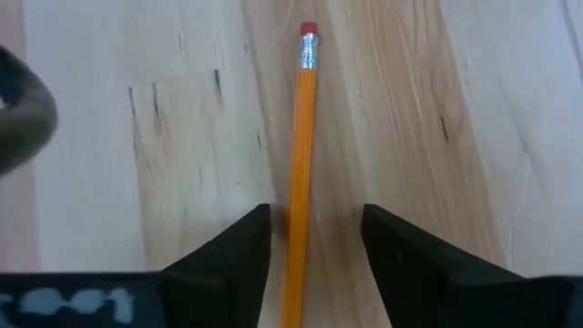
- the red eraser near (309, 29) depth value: 10 cm
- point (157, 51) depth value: 10 cm
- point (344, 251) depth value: 9 cm
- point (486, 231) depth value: 9 cm
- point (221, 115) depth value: 10 cm
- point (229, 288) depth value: 6 cm
